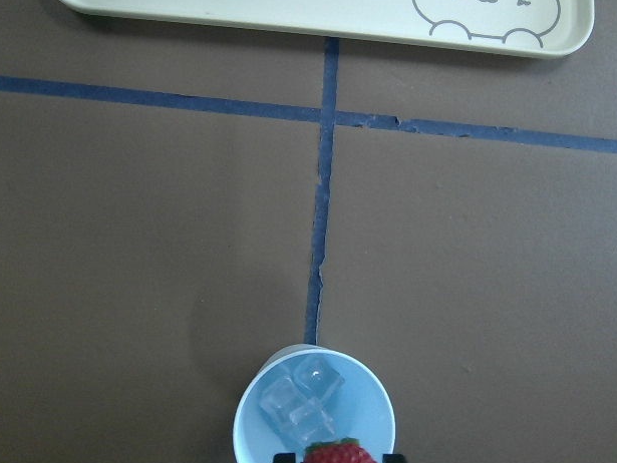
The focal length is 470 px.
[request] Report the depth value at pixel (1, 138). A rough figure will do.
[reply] Maybe 297 mm.
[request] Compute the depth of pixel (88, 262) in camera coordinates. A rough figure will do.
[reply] About 297 mm from the camera.
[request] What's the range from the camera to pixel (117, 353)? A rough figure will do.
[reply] Depth: 294 mm.
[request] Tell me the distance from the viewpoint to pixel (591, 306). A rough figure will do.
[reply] Roughly 329 mm from the viewpoint.
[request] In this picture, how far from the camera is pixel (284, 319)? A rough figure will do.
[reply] The camera is 306 mm from pixel (284, 319).
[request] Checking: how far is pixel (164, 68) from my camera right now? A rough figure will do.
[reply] 312 mm or so.
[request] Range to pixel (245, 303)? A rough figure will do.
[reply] Estimated at 304 mm.
